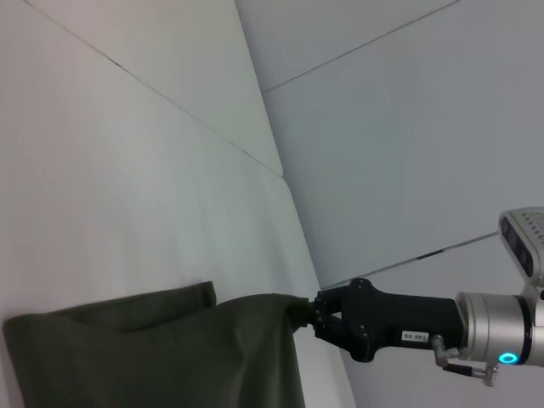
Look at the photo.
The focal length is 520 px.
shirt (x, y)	(153, 348)
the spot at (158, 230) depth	44 cm
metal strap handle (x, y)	Metal strap handle not visible
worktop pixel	(127, 187)
